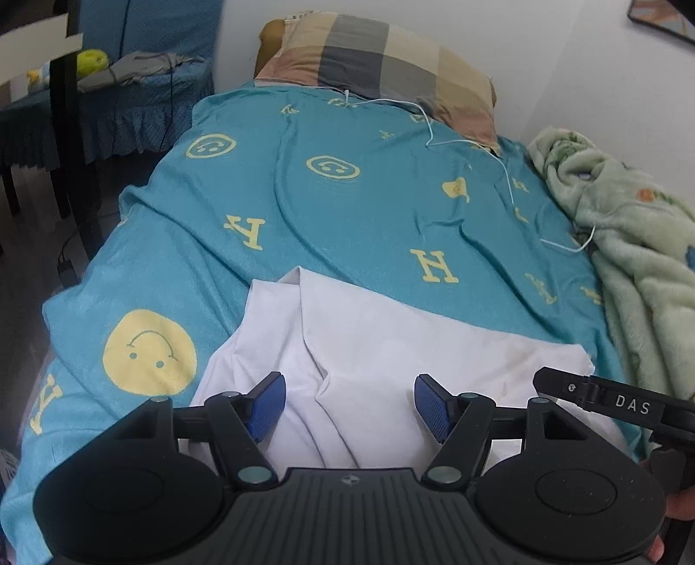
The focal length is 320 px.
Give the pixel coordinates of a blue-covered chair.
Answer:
(108, 100)

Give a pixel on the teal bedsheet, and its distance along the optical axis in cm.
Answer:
(347, 209), 36.0 cm

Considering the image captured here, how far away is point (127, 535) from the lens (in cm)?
3.5

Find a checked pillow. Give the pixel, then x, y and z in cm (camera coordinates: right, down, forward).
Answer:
(382, 61), at (9.0, -69.1, 74.0)

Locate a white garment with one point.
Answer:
(390, 339)

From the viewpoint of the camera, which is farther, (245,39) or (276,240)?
(245,39)

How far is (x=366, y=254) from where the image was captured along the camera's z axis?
1.028ft

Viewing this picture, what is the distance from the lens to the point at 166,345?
0.650ft

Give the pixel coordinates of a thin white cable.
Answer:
(507, 174)

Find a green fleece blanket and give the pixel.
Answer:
[629, 244]

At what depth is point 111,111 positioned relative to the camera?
57.4 centimetres

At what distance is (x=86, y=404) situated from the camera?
0.505 ft

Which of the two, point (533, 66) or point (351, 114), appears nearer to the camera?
point (351, 114)

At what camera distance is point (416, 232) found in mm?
362

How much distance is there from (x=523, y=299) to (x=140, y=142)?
98.9 centimetres

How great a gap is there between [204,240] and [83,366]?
0.152 m

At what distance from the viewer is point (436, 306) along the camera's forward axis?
29.2cm

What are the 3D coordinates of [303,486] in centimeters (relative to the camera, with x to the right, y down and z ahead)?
(-0.9, 3.7, 5.7)

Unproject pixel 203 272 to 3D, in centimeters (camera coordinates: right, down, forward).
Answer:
(-12.0, -2.4, 24.6)

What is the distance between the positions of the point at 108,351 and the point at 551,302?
47.7cm

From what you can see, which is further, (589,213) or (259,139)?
(589,213)

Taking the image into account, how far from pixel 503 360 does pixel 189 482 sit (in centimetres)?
21.6

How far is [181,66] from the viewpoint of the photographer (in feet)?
2.092
